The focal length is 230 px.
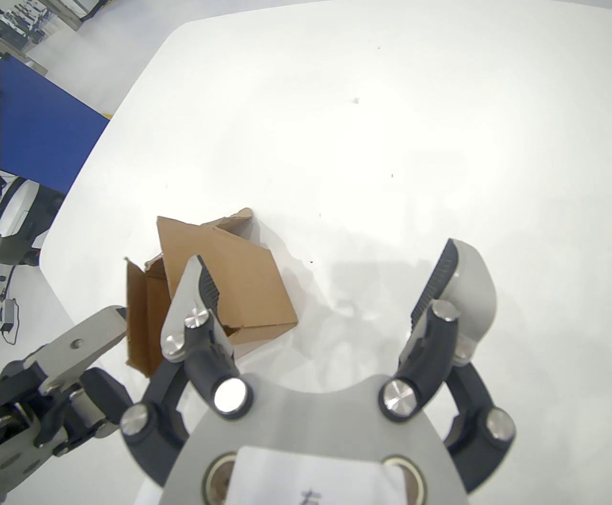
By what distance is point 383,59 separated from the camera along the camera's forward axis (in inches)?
10.46

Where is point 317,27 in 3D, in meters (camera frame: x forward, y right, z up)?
(0.324, 0.005, 0.306)

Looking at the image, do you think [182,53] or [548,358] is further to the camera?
[182,53]

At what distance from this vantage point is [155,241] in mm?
297

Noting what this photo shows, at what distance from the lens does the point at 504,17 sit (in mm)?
232

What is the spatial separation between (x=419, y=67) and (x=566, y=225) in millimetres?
210

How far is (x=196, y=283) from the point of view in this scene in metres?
0.093

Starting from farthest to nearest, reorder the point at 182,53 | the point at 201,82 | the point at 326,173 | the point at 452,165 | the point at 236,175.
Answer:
the point at 182,53 > the point at 201,82 > the point at 236,175 > the point at 326,173 > the point at 452,165

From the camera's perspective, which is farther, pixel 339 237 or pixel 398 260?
pixel 339 237

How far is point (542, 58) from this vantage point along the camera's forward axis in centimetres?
20.6

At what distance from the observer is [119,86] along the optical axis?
2071 millimetres

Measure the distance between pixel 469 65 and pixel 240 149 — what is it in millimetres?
270

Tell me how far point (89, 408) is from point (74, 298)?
25.8cm

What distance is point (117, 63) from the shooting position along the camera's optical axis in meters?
2.280

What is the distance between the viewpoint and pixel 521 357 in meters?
0.150

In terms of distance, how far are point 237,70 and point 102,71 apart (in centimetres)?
349.2

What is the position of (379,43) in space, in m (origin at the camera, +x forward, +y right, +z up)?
(0.275, 0.081, 0.238)

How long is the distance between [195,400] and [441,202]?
11.71 inches

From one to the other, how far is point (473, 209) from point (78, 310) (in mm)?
513

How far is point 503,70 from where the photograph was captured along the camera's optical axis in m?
0.215

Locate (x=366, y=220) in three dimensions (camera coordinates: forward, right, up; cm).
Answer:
(21.4, 5.1, 1.6)

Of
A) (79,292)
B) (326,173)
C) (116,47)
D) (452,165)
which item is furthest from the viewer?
(116,47)

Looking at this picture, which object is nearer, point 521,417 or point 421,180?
point 521,417
